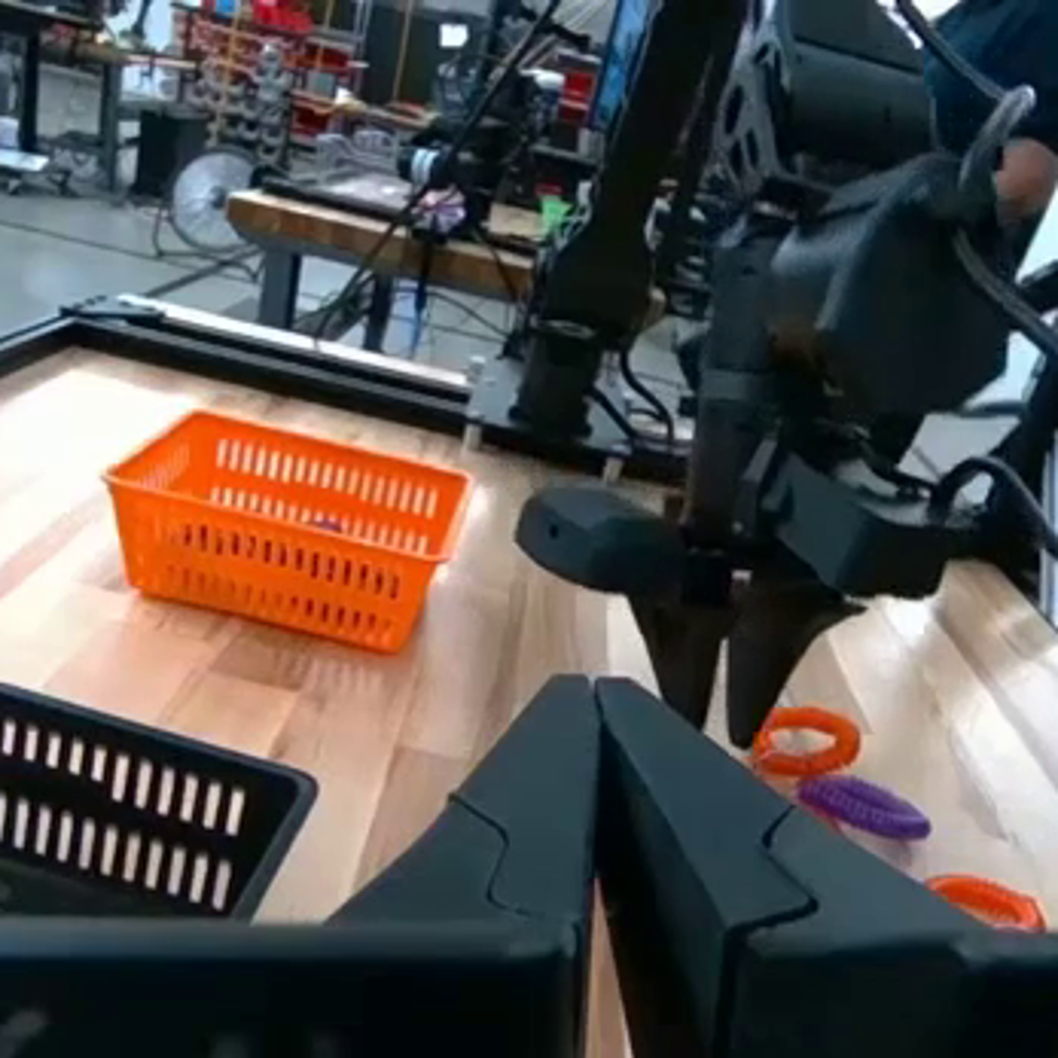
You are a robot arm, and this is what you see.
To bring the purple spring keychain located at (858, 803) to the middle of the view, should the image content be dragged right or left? Left
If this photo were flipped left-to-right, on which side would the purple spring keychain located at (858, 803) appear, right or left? Left
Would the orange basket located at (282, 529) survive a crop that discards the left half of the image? No
